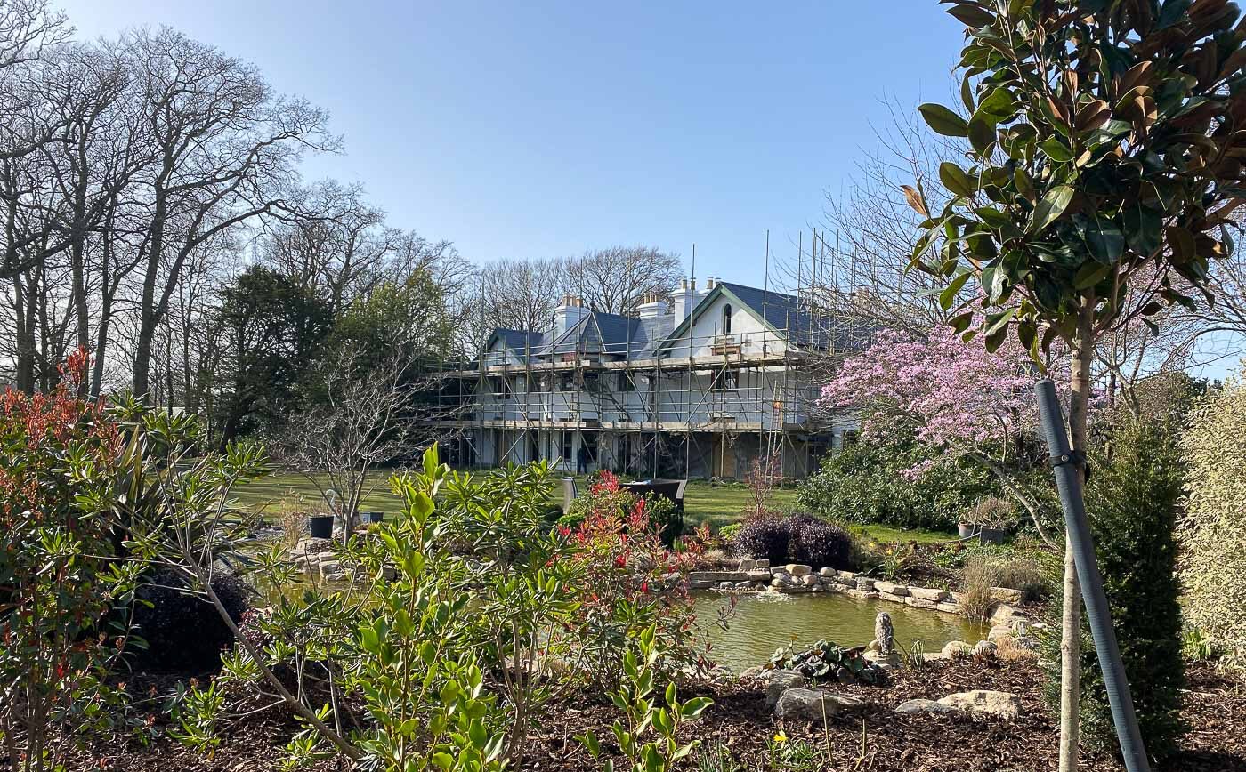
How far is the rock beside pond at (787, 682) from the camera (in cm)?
493.4
